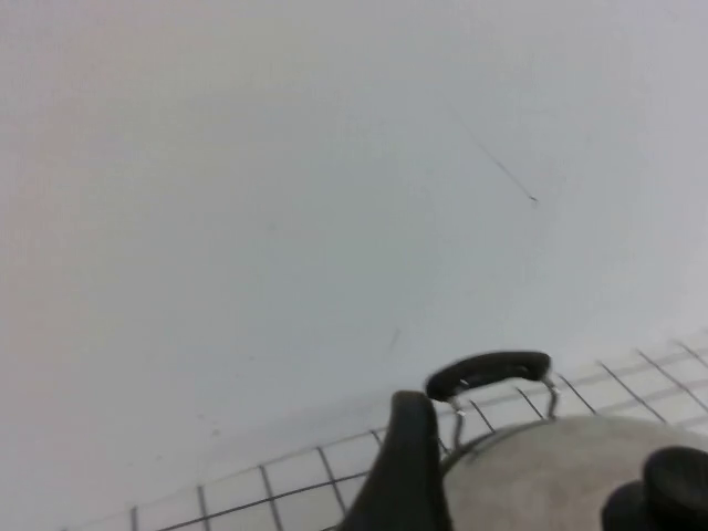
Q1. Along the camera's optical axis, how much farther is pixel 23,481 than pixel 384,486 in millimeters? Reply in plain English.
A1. Pixel 23,481 is farther from the camera than pixel 384,486 by 409 millimetres.

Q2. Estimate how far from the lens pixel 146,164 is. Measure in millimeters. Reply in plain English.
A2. Looking through the camera, pixel 146,164 is about 423 millimetres away.

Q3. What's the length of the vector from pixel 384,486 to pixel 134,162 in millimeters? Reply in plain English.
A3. The 3D distance between pixel 384,486 and pixel 134,162 comes to 378 millimetres.

